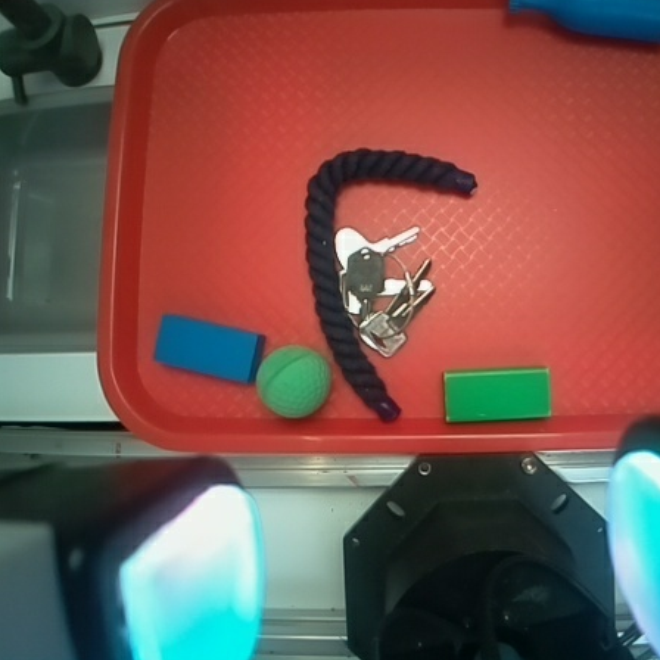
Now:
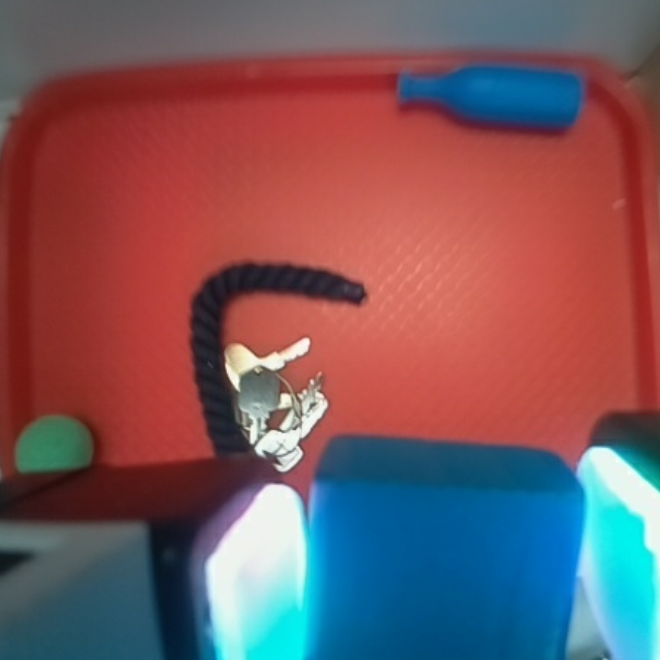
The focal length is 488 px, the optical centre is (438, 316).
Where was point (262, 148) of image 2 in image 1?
[378, 51]
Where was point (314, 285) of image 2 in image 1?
[427, 172]
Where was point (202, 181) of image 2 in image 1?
[320, 80]
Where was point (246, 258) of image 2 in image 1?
[361, 147]
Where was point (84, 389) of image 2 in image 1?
[195, 270]
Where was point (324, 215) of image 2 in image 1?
[435, 114]
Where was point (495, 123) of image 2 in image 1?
[599, 35]
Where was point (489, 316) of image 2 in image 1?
[593, 213]
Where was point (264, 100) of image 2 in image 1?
[380, 10]
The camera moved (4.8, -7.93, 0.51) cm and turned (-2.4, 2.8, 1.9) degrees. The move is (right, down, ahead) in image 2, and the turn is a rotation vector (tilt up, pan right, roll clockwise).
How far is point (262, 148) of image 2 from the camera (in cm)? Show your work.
Match in image 1: (378, 51)
Lens distortion: small
Corrected for the turn = (378, 51) rotated by (2.4, -2.8, -1.9) degrees = (342, 24)
Parallax in y = 24 - 148 = -124 px
Pixels from centre = 24 - 316 = -292 px
Depth = (focal length * move down - pixels from centre * move ahead) / parallax = (488 * (-7.93) - (-292) * 0.51) / (-124) = (-3869.84 - (-148.92)) / (-124) = -3720.92 / (-124) = 30.0 cm
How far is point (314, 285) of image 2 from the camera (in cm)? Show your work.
Match in image 1: (427, 172)
Lens distortion: small
Corrected for the turn = (427, 172) rotated by (2.4, -2.8, -1.9) degrees = (398, 150)
Parallax in y = 150 - 285 = -135 px
Pixels from centre = 150 - 316 = -166 px
Depth = (focal length * move down - pixels from centre * move ahead) / parallax = (488 * (-7.93) - (-166) * 0.51) / (-135) = (-3869.84 - (-84.66)) / (-135) = -3785.18 / (-135) = 28.0 cm
